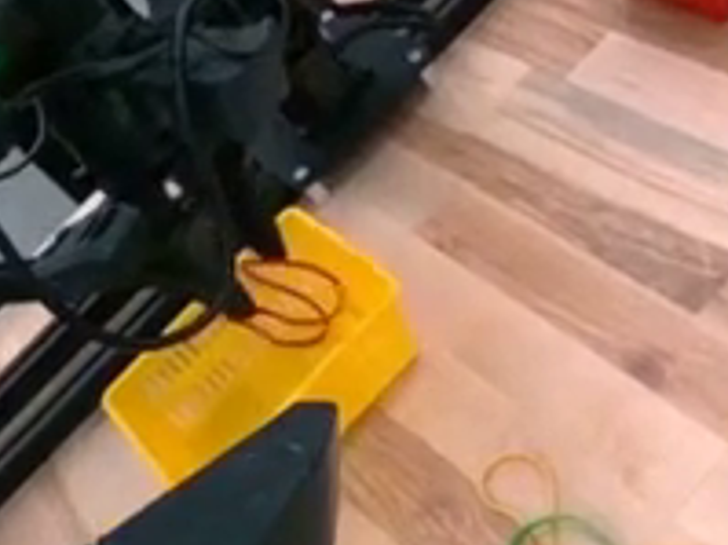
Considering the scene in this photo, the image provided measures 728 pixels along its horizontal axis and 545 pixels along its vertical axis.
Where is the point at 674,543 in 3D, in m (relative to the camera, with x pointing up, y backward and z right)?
(-0.117, -0.507, 0.135)

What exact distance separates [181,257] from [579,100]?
10.71 inches

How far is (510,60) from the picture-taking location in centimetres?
74.8

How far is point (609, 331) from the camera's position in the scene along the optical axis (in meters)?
0.589

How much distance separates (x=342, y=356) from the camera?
598 millimetres

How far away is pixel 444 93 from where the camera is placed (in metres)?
0.762

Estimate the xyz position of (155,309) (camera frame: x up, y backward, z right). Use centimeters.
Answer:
(-2.2, -73.0, -12.5)

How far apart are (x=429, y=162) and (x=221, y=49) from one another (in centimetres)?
23.2

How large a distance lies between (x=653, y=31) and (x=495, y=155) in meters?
0.120

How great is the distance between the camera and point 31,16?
0.492m

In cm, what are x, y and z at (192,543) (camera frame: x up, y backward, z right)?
(-1.7, -7.8, -1.1)

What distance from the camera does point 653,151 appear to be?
642 millimetres

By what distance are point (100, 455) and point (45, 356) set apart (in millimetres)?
89

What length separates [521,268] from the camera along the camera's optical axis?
0.643m

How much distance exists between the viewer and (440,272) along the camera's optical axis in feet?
2.205

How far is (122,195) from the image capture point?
53.8 centimetres

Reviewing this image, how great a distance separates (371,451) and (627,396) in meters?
0.140
